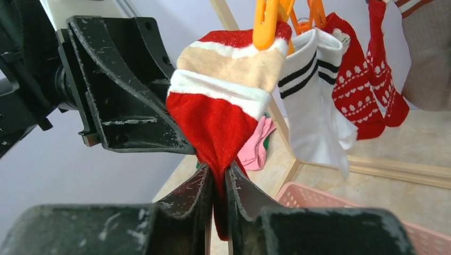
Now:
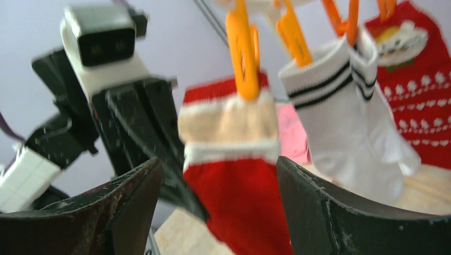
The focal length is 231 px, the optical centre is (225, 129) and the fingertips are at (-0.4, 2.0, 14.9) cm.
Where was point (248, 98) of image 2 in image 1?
[260, 46]
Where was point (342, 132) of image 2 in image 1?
[313, 115]
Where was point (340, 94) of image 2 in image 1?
[312, 81]
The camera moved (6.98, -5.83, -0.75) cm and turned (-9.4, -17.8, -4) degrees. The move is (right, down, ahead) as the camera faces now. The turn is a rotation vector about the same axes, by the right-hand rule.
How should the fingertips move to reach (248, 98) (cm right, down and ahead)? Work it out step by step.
Same point in image 1: (260, 46)
Lens distortion: small
Without the rotation = (260, 46) rotated by (9.4, 17.8, 4) degrees = (355, -7)
Disparity in x = 355 - 248 = 107 px
Pixels from centre = 355 - 225 = 130 px
Depth = (focal length * move right - pixels from centre * move ahead) / disparity = (231 * 6.98 - 130 * (-0.75)) / 107 = (1612.38 - (-97.5)) / 107 = 1709.88 / 107 = 16.0 cm
Right of the camera = (x - centre x) * depth / focal length = (248 - 225) * 16.0 / 231 = 1.6 cm
Down from the camera = (y - centre y) * depth / focal length = (98 - 129) * 16.0 / 231 = -2.1 cm
Offset = (right, down, depth) - fingertips = (1.6, -2.1, 16.0) - (-0.4, 2.0, 14.9) = (2.0, -4.1, 1.1) cm
Between the fingers? no
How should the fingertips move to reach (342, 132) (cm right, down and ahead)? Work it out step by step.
Same point in image 1: (313, 115)
Lens distortion: small
Without the rotation = (313, 115) rotated by (9.4, 17.8, 4) degrees = (416, 80)
Disparity in x = 416 - 342 = 74 px
Pixels from centre = 416 - 225 = 191 px
Depth = (focal length * move right - pixels from centre * move ahead) / disparity = (231 * 6.98 - 191 * (-0.75)) / 74 = (1612.38 - (-143.25)) / 74 = 1755.63 / 74 = 23.7 cm
Right of the camera: about 12.2 cm
Down from the camera: about 0.4 cm
Offset = (right, down, depth) - fingertips = (12.2, 0.4, 23.7) - (-0.4, 2.0, 14.9) = (12.6, -1.6, 8.8) cm
Between the fingers? no
